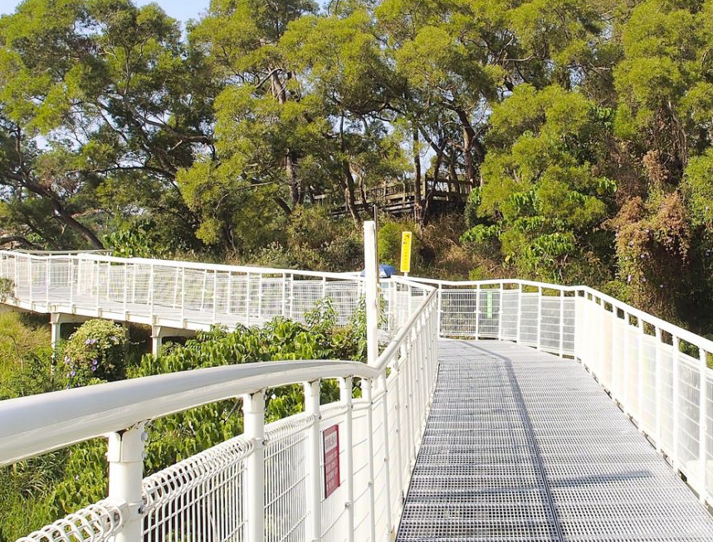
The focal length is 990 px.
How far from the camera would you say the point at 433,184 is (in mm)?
32725

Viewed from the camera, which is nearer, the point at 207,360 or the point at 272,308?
the point at 207,360

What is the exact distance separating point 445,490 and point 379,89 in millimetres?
22218

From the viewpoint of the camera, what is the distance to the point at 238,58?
2985cm

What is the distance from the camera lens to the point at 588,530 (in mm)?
6061

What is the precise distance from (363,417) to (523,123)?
22802mm

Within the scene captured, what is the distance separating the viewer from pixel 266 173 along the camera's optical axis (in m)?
28.0

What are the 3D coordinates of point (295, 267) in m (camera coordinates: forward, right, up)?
(26.94, -1.57, 0.11)

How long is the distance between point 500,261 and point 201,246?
864 cm

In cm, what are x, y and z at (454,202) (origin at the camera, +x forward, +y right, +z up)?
(3168, 316, 222)

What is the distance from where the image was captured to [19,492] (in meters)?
13.8

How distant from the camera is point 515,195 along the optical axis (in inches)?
1008

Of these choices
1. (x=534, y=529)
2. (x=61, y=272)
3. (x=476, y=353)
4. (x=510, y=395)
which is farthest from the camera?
(x=61, y=272)

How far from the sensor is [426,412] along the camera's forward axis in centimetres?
1008

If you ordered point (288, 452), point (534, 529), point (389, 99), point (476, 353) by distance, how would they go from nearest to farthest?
point (288, 452) < point (534, 529) < point (476, 353) < point (389, 99)

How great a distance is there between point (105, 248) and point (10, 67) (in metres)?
5.99

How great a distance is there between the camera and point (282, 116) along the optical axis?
89.9 ft

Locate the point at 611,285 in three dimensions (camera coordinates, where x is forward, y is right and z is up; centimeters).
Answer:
(2378, 622, -37)

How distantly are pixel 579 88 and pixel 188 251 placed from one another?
12.3 metres

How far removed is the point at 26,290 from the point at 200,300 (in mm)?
5820

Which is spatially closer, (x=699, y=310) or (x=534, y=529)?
(x=534, y=529)

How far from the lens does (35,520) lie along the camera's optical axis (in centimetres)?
1218

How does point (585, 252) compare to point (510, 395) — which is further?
point (585, 252)
